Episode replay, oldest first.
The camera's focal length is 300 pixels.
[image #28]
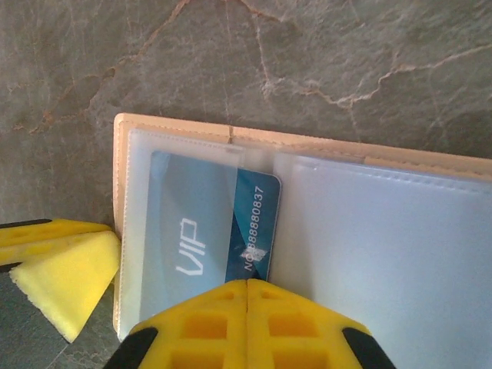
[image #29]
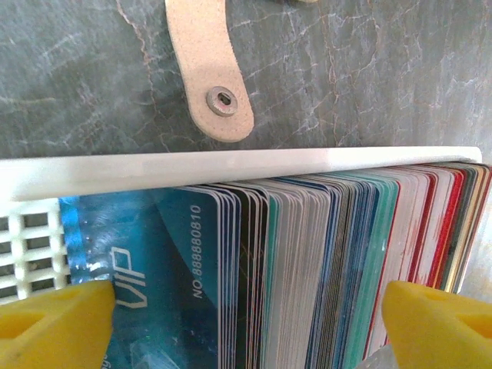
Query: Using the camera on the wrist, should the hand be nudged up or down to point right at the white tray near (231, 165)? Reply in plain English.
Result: For the jaws to point directly at the white tray near (231, 165), the camera frame direction is up.
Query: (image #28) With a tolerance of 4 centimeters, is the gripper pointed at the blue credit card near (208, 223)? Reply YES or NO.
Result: YES.
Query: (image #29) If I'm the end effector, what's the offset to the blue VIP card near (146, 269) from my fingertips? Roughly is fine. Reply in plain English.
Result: For the tool tip to get to the blue VIP card near (146, 269), move it 3 centimeters left, 2 centimeters up and 1 centimeter back.
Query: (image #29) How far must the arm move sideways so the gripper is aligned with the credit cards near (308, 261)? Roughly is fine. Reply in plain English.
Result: The lateral shift required before the jaws line up with the credit cards near (308, 261) is 2 centimeters right.
